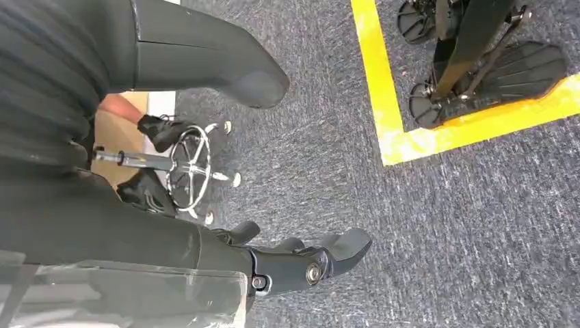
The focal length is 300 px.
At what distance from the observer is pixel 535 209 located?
18.26 inches

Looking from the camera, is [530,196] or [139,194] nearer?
[530,196]

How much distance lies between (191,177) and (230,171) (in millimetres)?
159

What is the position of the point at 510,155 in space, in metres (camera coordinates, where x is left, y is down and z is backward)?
(-0.372, -0.018, -0.495)

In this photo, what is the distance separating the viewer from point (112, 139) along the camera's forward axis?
1.11 metres

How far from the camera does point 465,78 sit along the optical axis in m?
0.48

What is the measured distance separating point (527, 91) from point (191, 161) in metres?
0.92

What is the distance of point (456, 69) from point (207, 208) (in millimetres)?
874

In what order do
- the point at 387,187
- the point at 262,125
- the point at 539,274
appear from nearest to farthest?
1. the point at 539,274
2. the point at 387,187
3. the point at 262,125

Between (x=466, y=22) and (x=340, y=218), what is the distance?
472 mm

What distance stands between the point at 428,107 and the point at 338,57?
29.4 cm

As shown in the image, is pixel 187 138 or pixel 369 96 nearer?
pixel 369 96

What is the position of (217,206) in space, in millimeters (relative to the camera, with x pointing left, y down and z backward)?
(248, 137, -1012)

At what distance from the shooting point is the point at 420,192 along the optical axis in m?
0.58

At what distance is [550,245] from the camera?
445mm

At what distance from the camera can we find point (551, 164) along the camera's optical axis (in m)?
0.46

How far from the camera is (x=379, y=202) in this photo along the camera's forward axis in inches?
25.07

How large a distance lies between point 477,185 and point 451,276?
0.17 meters

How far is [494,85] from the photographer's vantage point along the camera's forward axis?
494 millimetres

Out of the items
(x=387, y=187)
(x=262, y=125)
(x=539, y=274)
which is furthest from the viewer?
(x=262, y=125)

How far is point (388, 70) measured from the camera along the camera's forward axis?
668 millimetres

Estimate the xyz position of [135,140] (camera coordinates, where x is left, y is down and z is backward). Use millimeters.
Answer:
(626, -104, -1188)

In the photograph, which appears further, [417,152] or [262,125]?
[262,125]
